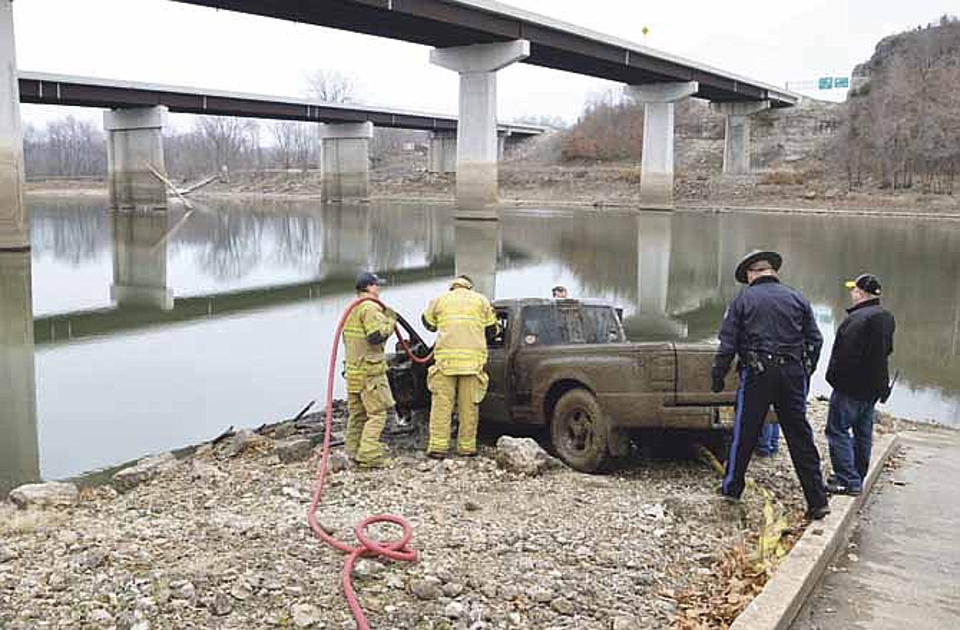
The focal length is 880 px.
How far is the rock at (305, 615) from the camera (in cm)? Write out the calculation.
Edges: (290, 614), (320, 614)
True size ≈ 15.8 cm
Size in the image = 320 − 290 = 30 px
Depth = focal length × true size ÷ size in the image = 880 × 15.8 ÷ 30 = 463.5 cm
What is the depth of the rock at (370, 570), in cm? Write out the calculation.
Edges: (354, 569), (384, 569)
True size ≈ 17.9 cm
Size in the image = 384 − 354 = 30 px
Depth = focal length × true size ÷ size in the image = 880 × 17.9 ÷ 30 = 525.1 cm
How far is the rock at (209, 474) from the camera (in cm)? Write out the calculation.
Edges: (191, 469), (228, 476)
True size ≈ 33.5 cm
Size in the image = √((228 − 191)² + (476 − 469)²) = 38 px
Depth = focal length × true size ÷ size in the image = 880 × 33.5 ÷ 38 = 775.8 cm
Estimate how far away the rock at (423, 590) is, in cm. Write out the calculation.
Edges: (409, 588), (440, 588)
True size ≈ 17.1 cm
Size in the image = 440 − 409 = 31 px
Depth = focal length × true size ÷ size in the image = 880 × 17.1 ÷ 31 = 485.4 cm
